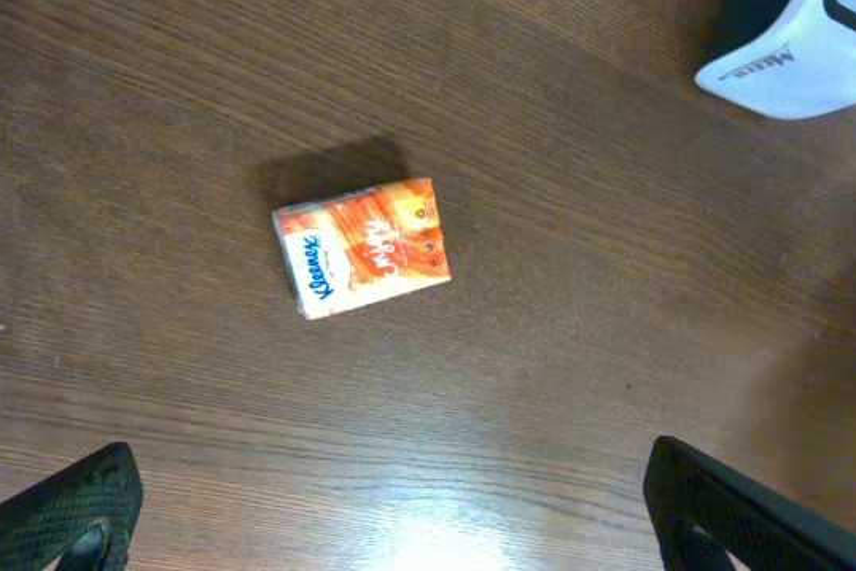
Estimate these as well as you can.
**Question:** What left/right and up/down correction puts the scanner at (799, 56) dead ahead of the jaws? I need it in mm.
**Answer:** right 207 mm, then up 62 mm

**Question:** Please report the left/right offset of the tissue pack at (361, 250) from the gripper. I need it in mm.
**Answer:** left 15 mm

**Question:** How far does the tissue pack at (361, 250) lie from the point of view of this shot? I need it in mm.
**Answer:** approx. 241 mm

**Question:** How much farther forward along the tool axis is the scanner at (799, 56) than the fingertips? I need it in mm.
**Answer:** approx. 216 mm

